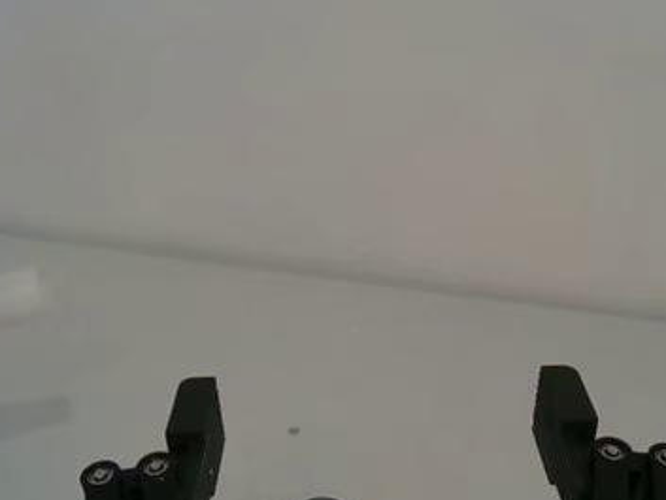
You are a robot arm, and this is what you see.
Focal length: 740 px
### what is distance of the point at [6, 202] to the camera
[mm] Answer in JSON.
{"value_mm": 565}

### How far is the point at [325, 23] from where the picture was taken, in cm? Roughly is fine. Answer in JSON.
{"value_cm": 44}

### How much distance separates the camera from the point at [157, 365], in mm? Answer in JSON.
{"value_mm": 421}

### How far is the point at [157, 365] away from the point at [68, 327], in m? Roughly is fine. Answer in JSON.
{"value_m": 0.07}

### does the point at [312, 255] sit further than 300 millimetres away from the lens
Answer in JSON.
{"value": true}

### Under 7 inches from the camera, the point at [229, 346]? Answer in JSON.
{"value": false}

